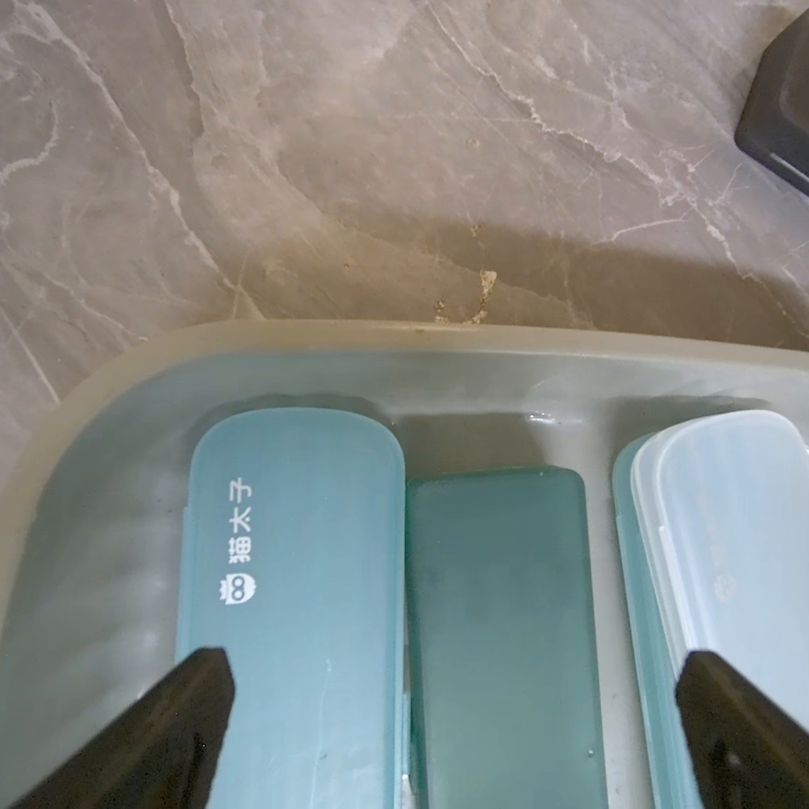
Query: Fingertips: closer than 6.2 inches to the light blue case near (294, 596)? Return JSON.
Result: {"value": true}
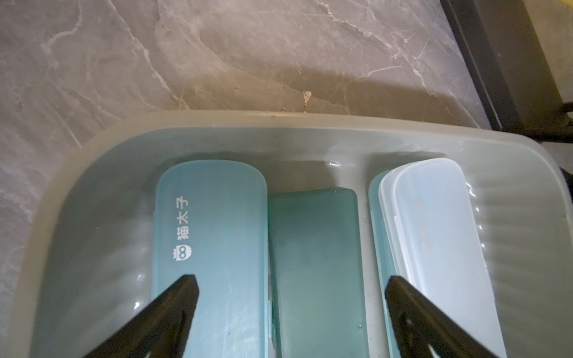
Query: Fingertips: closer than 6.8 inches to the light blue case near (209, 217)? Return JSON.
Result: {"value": true}
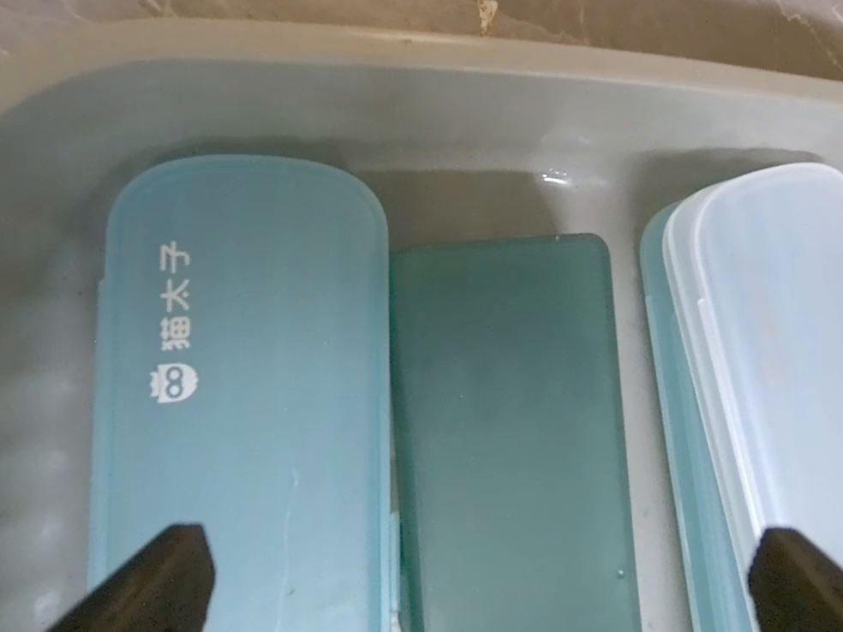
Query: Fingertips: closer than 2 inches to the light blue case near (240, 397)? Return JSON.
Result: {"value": false}
